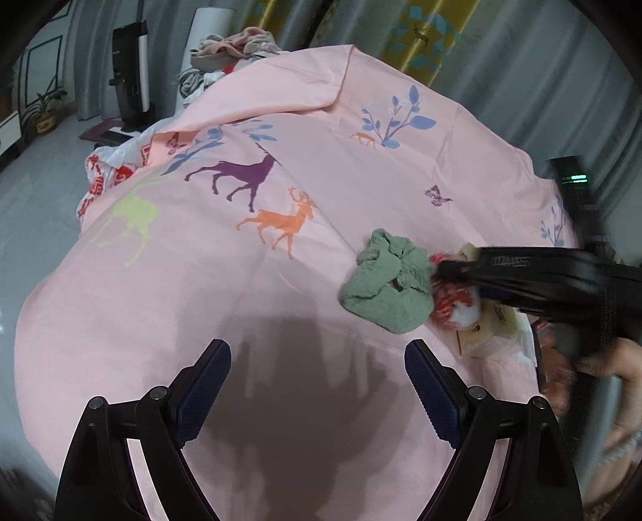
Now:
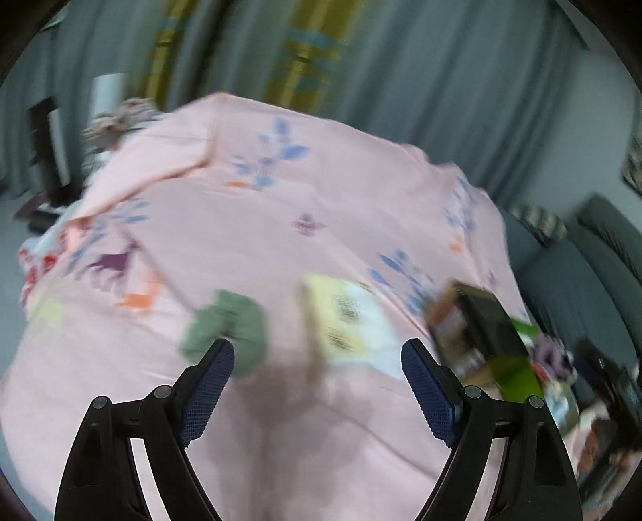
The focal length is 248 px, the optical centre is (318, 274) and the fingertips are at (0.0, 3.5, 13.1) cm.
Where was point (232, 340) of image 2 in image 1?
[399, 288]
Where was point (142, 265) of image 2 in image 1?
[282, 183]
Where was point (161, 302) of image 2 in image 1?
[313, 228]
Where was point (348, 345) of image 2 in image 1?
[503, 317]
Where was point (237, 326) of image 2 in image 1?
[403, 272]
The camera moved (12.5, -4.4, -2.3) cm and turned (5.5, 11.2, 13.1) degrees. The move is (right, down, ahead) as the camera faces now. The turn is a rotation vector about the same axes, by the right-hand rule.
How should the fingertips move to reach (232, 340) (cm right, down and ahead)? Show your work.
In image 1: (399, 288)
Lens distortion: too large to triangulate
Estimated depth ≈ 23.1 cm
Right of the camera ≈ -8.5 cm
Down from the camera ≈ 6.6 cm
From the fingertips = (right, down, depth) − fingertips = (-8.5, 6.6, 23.1) − (0.0, 3.5, 13.1) = (-8.5, 3.1, 10.0) cm
Between the fingers? no
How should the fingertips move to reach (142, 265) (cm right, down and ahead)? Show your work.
In image 1: (282, 183)
Lens distortion: too large to triangulate
Estimated depth ≈ 25.0 cm
Right of the camera ≈ -21.7 cm
Down from the camera ≈ -1.0 cm
From the fingertips = (right, down, depth) − fingertips = (-21.7, -1.0, 25.0) − (0.0, 3.5, 13.1) = (-21.7, -4.5, 11.9) cm
Between the fingers? no
